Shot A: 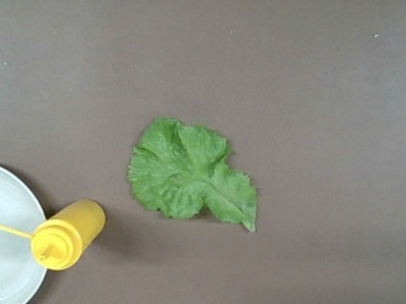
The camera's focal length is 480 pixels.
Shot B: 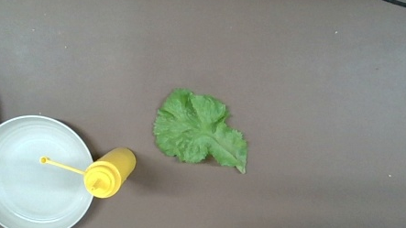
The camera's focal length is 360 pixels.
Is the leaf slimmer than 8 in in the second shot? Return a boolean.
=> true
